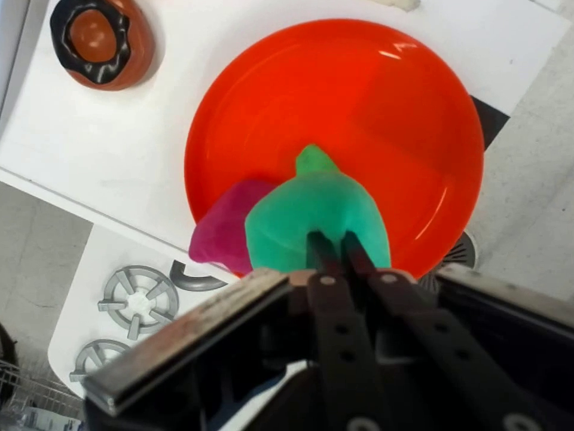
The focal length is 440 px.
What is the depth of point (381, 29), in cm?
24.4
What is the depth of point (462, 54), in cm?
26.3
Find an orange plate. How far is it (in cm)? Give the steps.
Position in the image: (338, 84)
Edges: (202, 101), (481, 171)
Span in the image = √((481 - 202)² + (171 - 101)²) = 288 px
Physical span ≈ 17.4 cm
Depth = focal length · physical span / span in the image = 440 · 17.4 / 288 = 26.6 cm
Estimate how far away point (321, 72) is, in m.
0.27
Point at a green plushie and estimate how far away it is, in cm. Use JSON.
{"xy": [322, 202], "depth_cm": 16.9}
